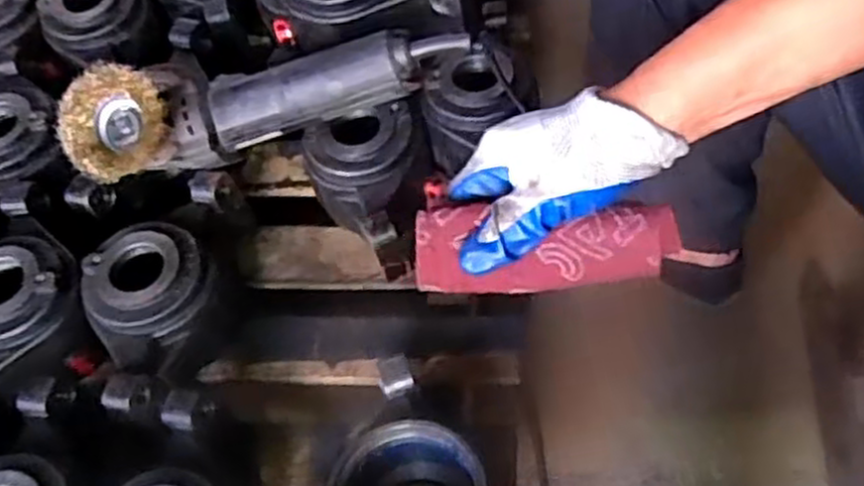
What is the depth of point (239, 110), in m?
0.628
